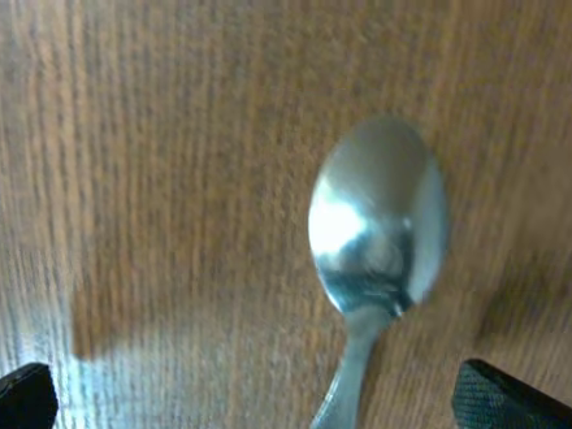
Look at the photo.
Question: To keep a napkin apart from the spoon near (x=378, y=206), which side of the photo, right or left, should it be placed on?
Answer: left

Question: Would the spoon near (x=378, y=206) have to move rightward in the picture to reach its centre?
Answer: no

